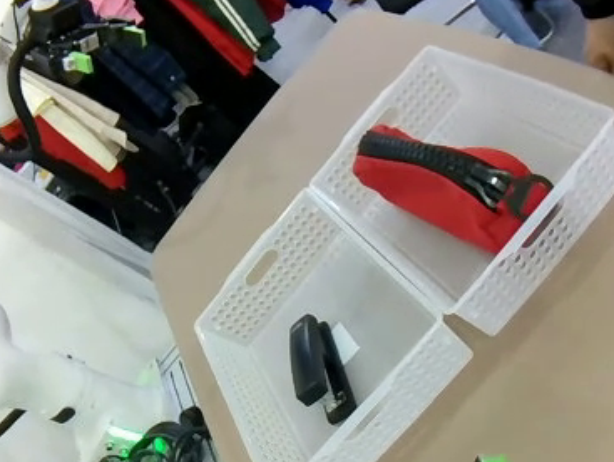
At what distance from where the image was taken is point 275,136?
981 mm

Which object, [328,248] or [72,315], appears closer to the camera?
[328,248]

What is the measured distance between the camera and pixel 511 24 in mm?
1971

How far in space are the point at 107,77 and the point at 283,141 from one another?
125.2 cm

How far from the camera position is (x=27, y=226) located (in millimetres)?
1915

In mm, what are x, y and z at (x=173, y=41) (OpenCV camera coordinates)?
(-440, -641, 1936)

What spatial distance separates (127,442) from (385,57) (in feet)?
2.482

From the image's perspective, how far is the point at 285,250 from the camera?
0.703 m

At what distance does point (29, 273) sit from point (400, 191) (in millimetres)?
1653

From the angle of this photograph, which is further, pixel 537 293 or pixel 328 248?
pixel 328 248

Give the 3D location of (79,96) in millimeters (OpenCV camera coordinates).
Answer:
(-751, -463, 1903)

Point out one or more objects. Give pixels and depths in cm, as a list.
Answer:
- pouch (454, 188): 52.7 cm
- stapler (320, 369): 56.2 cm

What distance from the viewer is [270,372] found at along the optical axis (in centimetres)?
67.7

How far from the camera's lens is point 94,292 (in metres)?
2.026

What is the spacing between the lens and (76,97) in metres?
1.893

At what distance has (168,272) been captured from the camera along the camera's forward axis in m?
0.999

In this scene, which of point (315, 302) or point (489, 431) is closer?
point (489, 431)

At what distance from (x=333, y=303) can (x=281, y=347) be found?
0.270ft
